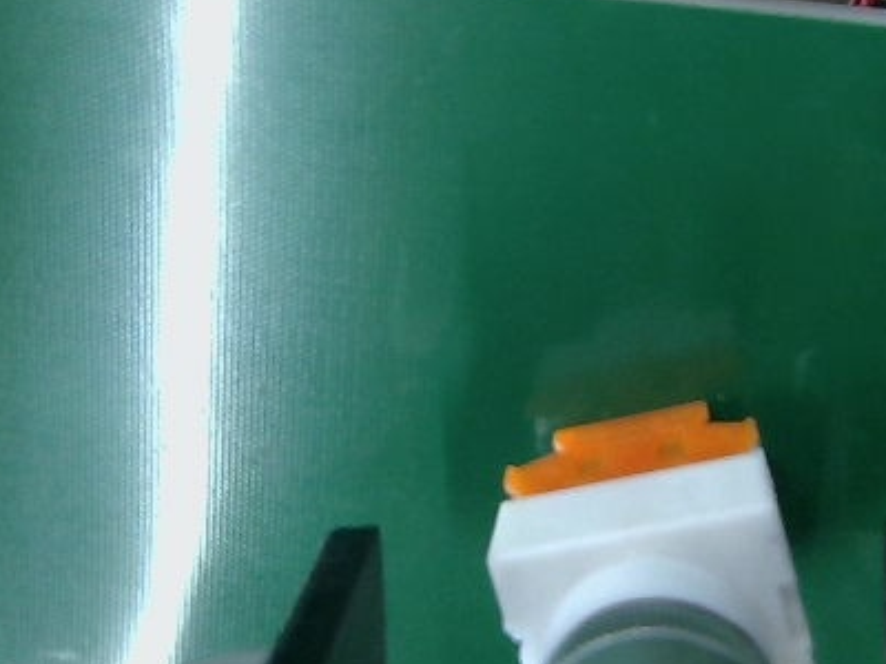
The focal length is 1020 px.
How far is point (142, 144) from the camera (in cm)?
16.0
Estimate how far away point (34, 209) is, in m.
0.16
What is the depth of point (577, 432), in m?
0.16
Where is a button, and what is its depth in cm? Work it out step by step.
Pixel: (650, 581)
Edges: (500, 608), (789, 551)
Apparent size = √((789 − 500)² + (608 − 551)²) = 295 px
True size ≈ 4.1 cm
Depth = focal length × true size / apparent size = 1020 × 4.1 / 295 = 14.2 cm
